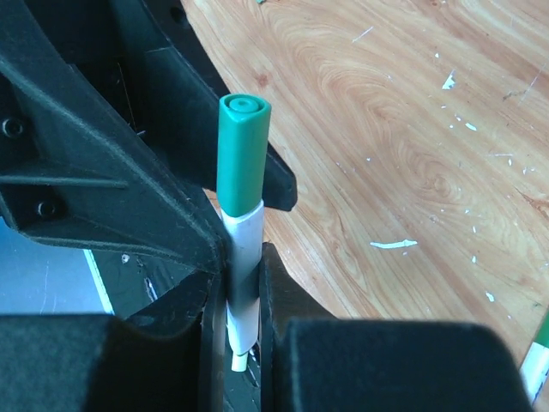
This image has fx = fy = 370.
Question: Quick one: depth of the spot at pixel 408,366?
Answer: around 3.2cm

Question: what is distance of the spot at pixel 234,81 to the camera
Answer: around 39.1cm

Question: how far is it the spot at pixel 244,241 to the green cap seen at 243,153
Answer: around 3.1cm

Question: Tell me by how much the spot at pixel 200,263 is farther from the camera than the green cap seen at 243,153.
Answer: around 2.3cm

